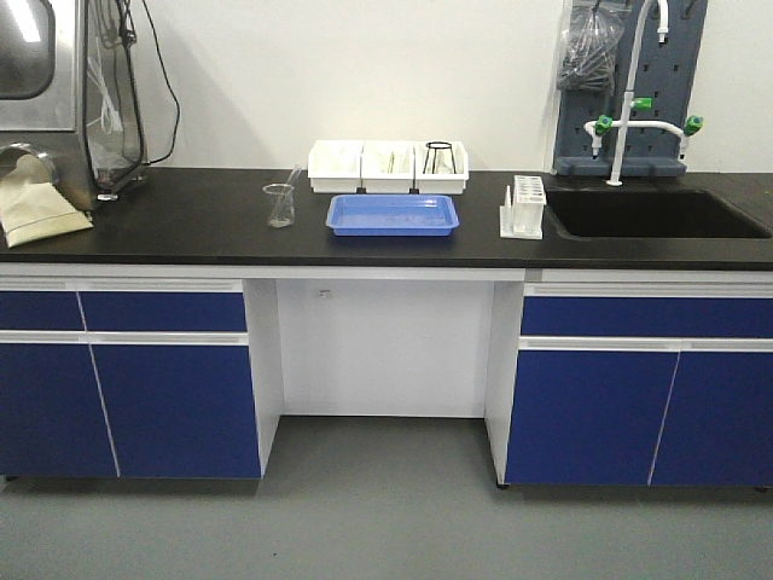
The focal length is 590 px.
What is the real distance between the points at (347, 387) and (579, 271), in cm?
88.3
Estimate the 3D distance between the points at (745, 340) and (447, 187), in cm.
86.3
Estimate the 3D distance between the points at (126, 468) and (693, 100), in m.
2.05
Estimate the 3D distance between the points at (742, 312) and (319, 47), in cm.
140.5
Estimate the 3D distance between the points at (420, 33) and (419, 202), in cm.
58.0
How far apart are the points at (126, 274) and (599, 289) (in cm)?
112.9
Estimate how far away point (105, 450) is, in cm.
165.0
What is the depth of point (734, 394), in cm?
148.9
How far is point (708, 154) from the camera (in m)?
1.95
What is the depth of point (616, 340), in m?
1.47
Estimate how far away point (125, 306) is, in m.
1.47
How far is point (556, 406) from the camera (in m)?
1.54
